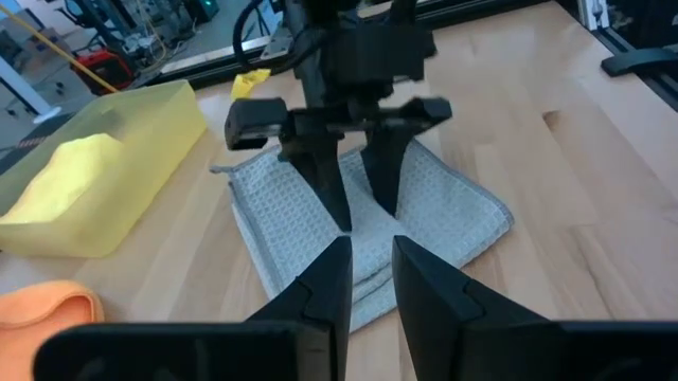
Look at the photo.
Question: left or right to line up w/ the grey cloth seen at (452, 217)? Reply in plain English.
Answer: Relative to the end effector, the grey cloth seen at (452, 217) falls on the right.

Question: How far in the gripper's pointing direction does the grey cloth seen at (452, 217) lie beyond the fingertips? Reply in plain English.
Answer: For the fingertips to be even with the grey cloth seen at (452, 217), the arm must advance 0.147 metres.

